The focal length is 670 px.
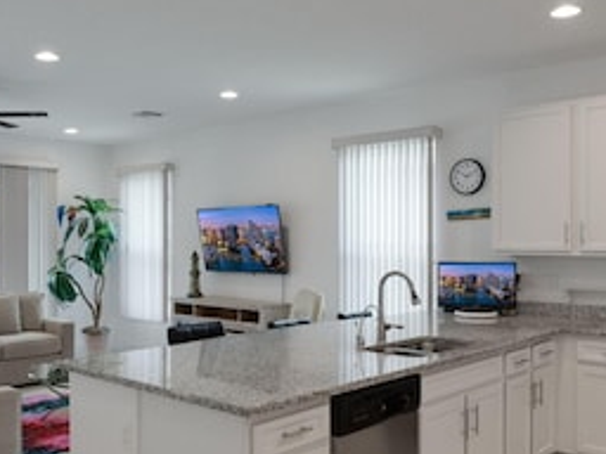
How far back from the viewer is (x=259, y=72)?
16.6ft

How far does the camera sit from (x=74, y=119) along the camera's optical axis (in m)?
6.94

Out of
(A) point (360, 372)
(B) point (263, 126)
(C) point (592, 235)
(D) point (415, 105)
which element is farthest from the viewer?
(B) point (263, 126)

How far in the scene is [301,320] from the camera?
5.95 metres

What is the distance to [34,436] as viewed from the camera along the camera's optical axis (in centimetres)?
484

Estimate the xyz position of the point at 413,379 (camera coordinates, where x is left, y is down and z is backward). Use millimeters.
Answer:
(-478, 675, -2961)

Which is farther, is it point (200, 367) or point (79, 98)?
point (79, 98)

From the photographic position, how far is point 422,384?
119 inches

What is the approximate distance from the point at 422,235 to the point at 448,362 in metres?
2.45

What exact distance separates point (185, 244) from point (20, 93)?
2.75m

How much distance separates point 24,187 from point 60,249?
2.83 feet

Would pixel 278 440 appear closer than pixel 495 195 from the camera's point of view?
Yes

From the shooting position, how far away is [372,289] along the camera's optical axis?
593 cm

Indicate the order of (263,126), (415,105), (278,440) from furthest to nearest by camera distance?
(263,126) → (415,105) → (278,440)

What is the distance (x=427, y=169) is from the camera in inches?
218

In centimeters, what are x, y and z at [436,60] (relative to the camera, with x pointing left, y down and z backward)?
(-93, -118, -481)

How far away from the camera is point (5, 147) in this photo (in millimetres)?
7811

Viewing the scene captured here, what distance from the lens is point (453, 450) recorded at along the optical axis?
326 centimetres

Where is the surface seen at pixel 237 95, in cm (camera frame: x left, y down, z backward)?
(58, -114, -587)

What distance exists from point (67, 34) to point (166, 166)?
387 cm

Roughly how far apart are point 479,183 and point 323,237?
169 centimetres

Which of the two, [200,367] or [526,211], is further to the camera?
[526,211]

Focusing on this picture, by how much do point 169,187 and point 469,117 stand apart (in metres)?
3.97
